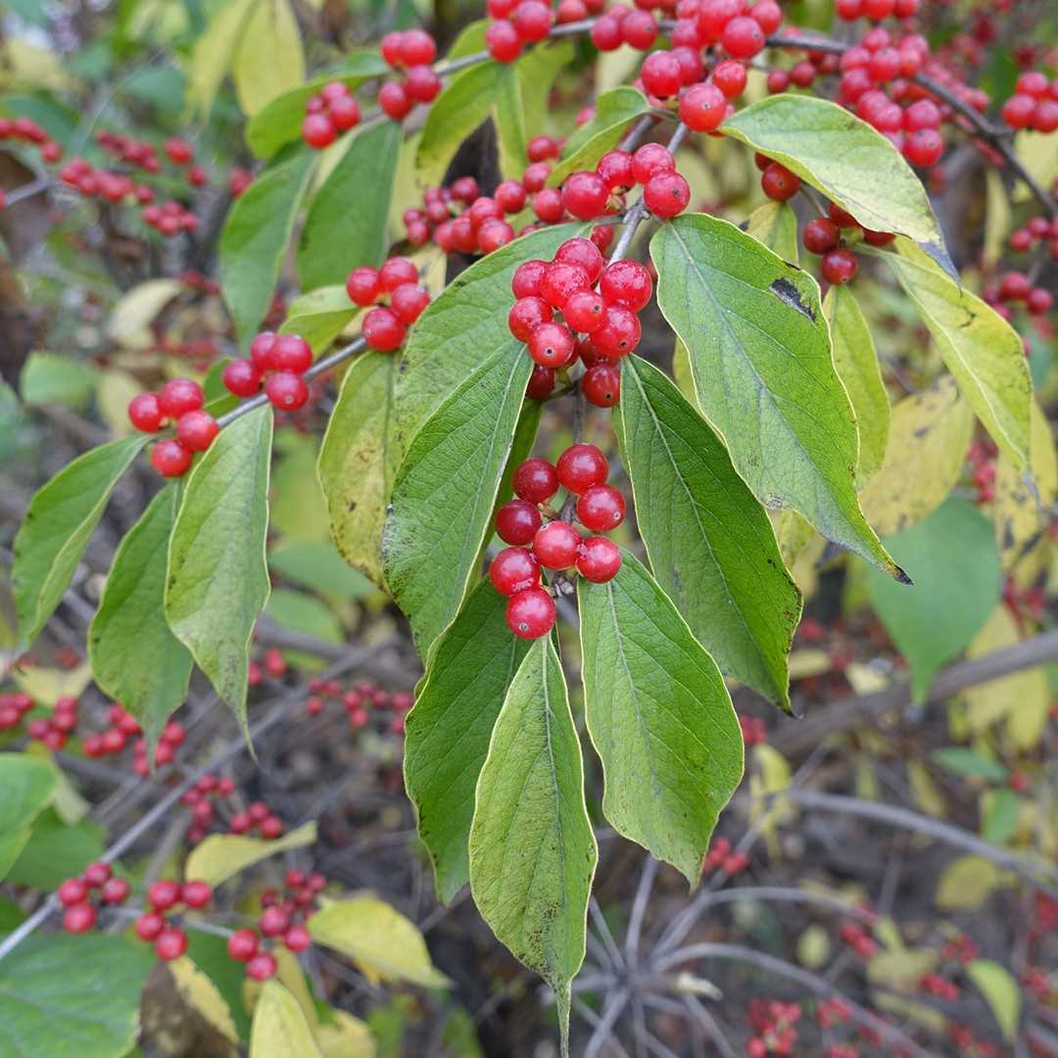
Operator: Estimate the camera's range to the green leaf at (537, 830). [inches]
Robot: Close to 7.8 in.
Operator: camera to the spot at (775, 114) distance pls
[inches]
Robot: I'd estimate 8.8 in.
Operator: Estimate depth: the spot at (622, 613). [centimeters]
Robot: 20.7 cm.
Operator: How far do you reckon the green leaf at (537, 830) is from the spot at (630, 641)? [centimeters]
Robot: About 3.1 cm.
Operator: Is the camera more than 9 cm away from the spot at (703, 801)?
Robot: yes
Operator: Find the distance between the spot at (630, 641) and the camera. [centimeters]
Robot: It's roughly 20.5 cm from the lens.
